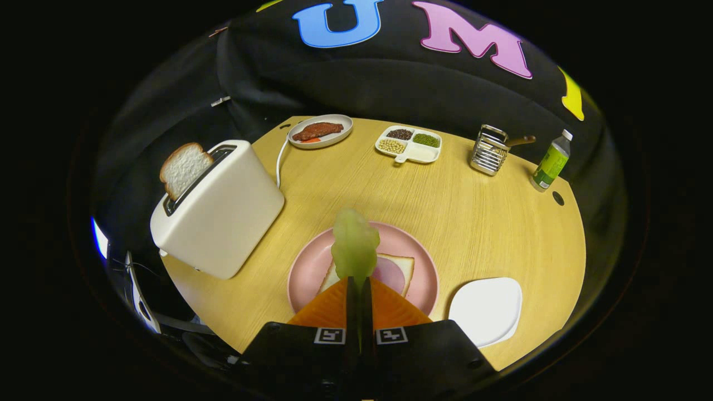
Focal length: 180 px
Could you estimate how far the white tray at (487, 309) is from the camera? A rough figure will do. Tell me briefly.
Answer:
Estimated at 7 inches.
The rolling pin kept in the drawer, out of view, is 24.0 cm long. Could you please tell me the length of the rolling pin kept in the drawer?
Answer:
The rolling pin is 24.0 cm long.
What's the range from the camera to the surface at (218, 181)? A rough figure will do. Tell me briefly.
Answer:
The camera is 7 inches from the surface at (218, 181).
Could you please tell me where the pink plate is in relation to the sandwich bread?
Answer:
The pink plate is underneath the sandwich bread.
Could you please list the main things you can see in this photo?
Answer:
I can see a toaster, bread, a bottle, several plates, a divided dish, a metal item, a piece of lettuce, large letters and a gripper.
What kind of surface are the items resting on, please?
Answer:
A light wooden tabletop
Who's farther from the camera here, the pink plate at (312, 262) or the point at (490, 149)? Tell me briefly.
Answer:
The farther one is the point at (490, 149).
